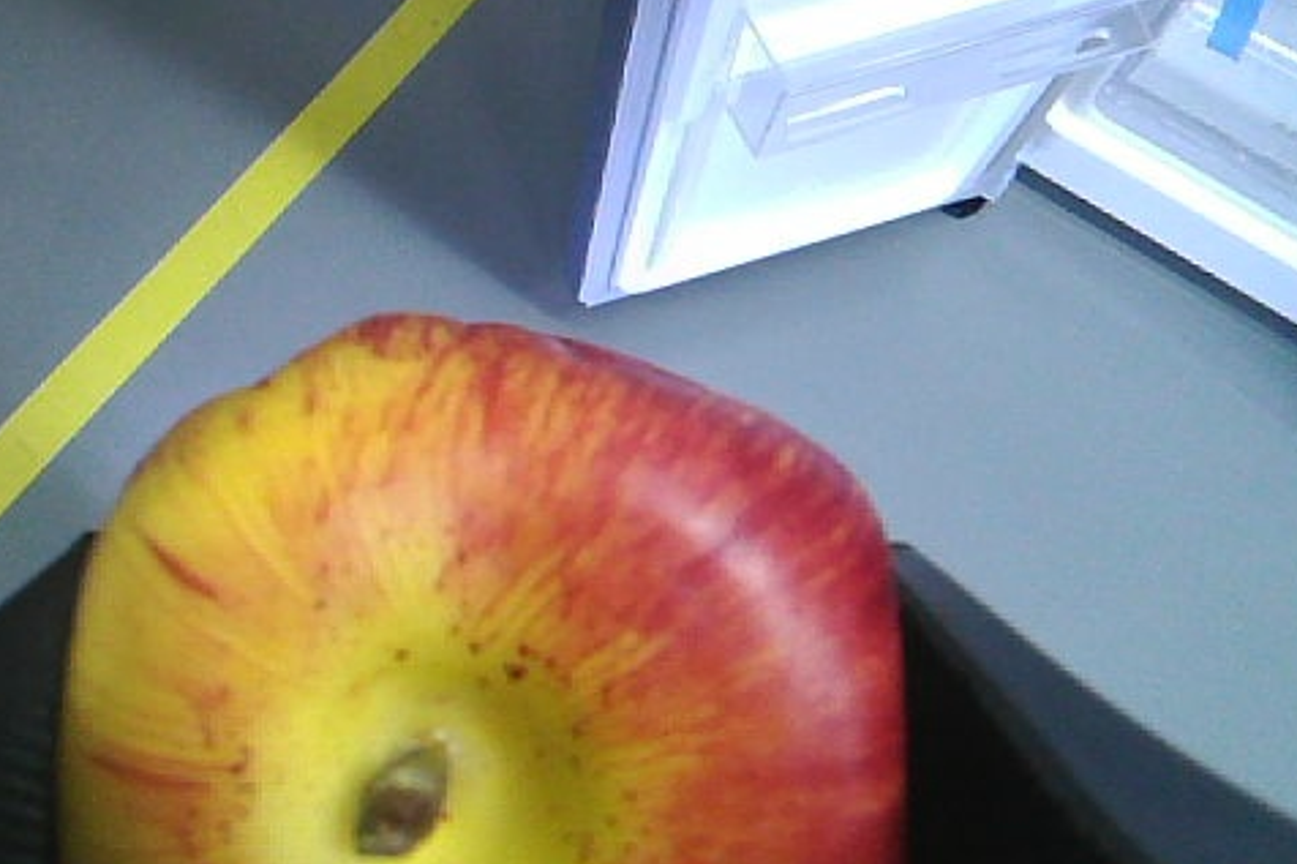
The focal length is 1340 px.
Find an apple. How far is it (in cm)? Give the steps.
Pixel: (486, 669)
Edge pixels: (72, 656), (897, 656)
Size in the image = 897 - 72 = 825 px
Real size ~ 6.1 cm
Depth = focal length * real size / size in the image = 1340 * 6.1 / 825 = 9.9 cm
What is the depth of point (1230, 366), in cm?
118.4
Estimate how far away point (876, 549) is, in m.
0.104
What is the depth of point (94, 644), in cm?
9.9
